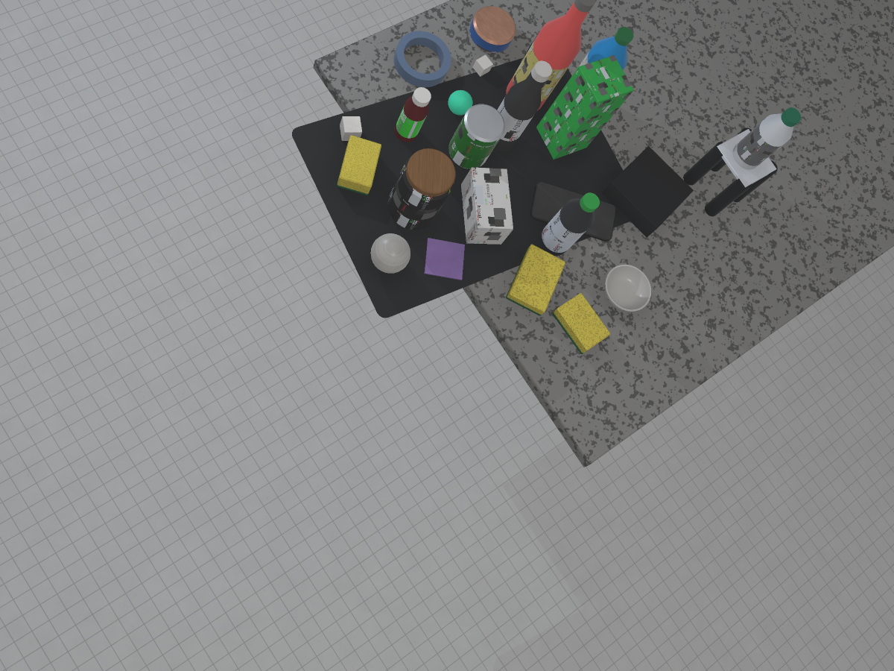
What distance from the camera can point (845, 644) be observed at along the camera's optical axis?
2.55 metres

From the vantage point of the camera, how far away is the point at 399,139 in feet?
5.82

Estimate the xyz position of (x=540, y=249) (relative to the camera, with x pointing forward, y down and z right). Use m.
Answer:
(1.756, -0.153, 0.166)

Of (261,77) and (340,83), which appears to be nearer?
(340,83)

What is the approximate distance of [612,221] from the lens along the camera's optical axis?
6.013 feet

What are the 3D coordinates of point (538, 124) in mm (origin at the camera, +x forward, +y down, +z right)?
(1864, -399, 172)

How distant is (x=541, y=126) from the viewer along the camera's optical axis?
184.3 cm

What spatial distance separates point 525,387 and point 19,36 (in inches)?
60.60

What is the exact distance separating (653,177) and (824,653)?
1.42 meters

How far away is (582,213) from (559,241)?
0.09 meters

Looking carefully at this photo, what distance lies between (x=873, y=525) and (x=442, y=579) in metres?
1.22

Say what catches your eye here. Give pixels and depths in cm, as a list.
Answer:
- can (492, 29): 186.1 cm
- bottle (555, 47): 168.1 cm

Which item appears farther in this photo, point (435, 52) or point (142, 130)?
point (142, 130)

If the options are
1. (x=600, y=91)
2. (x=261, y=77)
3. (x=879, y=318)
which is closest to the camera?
(x=600, y=91)

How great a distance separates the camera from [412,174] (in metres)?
1.59

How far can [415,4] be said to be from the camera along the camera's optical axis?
279.5 cm

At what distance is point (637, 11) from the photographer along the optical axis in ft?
6.60

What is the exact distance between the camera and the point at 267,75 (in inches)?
102.52
